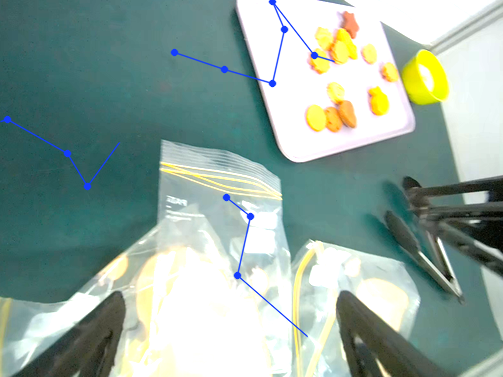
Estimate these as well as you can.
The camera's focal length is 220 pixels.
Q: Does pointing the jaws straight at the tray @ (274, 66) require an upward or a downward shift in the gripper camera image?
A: The answer is up.
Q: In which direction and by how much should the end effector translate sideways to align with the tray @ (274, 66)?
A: Maybe 72 mm to the right.
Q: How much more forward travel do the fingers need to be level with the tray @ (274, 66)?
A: Something like 325 mm.
